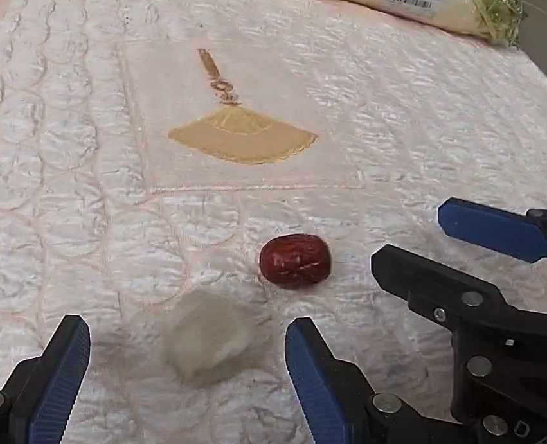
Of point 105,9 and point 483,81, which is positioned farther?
point 483,81

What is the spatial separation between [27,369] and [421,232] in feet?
0.584

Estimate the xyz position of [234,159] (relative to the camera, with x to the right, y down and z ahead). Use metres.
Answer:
(-0.018, -0.030, 0.189)

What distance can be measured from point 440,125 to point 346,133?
8.5cm

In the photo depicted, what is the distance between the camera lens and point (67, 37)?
225 millimetres

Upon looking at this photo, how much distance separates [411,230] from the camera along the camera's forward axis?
19.0 cm

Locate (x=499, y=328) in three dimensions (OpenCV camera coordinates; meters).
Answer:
(0.068, 0.029, 0.099)

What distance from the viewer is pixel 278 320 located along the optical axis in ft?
0.482

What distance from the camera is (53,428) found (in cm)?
7.2

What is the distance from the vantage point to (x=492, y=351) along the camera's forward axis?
98 mm

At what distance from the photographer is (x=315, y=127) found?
0.218 m

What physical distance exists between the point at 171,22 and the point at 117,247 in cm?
19.3

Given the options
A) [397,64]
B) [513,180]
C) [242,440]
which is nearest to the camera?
[242,440]

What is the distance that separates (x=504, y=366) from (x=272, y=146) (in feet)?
0.490

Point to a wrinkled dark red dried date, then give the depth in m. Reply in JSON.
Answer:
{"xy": [295, 261], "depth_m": 0.145}

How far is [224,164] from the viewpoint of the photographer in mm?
186

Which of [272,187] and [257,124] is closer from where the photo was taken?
[272,187]

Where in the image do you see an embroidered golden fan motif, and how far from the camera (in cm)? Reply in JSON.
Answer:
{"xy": [243, 136], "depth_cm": 20.0}

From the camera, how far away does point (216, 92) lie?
217 millimetres
